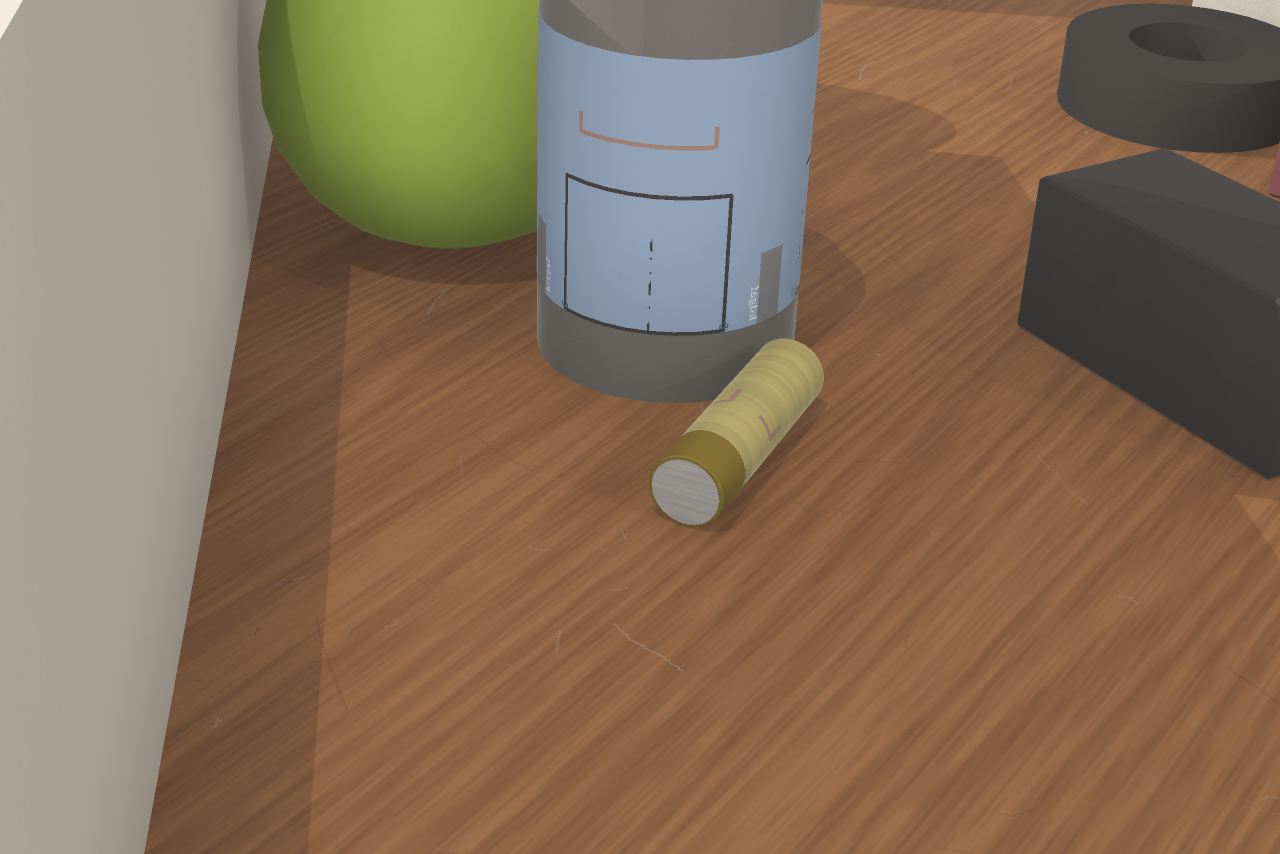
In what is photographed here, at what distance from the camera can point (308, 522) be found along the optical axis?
1.065 ft

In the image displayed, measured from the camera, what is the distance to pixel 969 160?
1.566 ft

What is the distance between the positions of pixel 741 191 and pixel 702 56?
2.8 centimetres

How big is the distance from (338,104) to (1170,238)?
16.8 cm

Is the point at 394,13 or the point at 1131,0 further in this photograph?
the point at 1131,0

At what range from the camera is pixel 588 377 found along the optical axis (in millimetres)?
368

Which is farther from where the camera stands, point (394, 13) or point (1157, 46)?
point (1157, 46)

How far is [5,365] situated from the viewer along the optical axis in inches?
7.11

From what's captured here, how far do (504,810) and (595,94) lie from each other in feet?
0.45

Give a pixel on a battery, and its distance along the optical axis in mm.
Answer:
(736, 433), 330 mm

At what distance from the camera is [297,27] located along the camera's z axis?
1.256 feet

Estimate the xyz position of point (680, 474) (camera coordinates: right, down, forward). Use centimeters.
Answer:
(0.7, 0.8, 32.2)

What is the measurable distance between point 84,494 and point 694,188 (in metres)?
0.15

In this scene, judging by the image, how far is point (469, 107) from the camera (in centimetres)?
37.5

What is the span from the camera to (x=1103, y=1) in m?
0.60

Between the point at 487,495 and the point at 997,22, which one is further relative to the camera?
the point at 997,22

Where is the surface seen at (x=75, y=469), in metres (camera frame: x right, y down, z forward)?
(-0.065, 0.005, 0.213)

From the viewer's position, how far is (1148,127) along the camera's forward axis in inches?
19.21
